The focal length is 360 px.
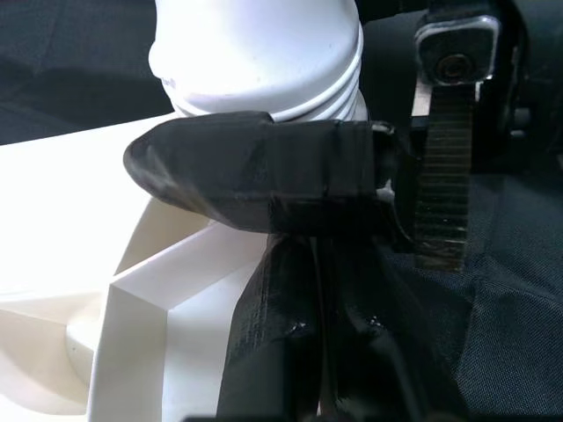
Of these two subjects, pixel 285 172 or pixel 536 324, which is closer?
pixel 285 172

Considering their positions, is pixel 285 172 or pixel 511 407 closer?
pixel 285 172

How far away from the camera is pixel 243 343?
6.0 cm

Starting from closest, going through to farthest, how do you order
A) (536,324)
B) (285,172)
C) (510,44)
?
(285,172) < (510,44) < (536,324)

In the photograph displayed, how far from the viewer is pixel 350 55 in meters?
0.080

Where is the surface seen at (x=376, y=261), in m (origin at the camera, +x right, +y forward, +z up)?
(0.017, 0.067, -0.010)

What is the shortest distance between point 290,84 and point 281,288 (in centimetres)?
4.2

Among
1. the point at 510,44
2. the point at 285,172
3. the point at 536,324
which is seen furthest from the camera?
the point at 536,324

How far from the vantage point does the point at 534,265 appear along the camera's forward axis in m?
0.115

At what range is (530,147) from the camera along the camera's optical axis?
0.332 feet

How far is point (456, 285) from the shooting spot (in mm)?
119

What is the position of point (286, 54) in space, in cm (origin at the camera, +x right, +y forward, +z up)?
(0.0, 7.4, 3.2)

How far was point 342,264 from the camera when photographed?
67 mm

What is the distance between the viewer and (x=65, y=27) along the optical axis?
25.4 centimetres

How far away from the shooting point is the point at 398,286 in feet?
0.209

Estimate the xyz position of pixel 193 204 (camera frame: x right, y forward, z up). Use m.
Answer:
(-0.017, 0.068, 0.001)

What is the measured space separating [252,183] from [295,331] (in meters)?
0.025

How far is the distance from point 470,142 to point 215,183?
5.8cm

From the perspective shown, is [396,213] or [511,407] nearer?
[396,213]

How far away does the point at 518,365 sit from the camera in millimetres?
111
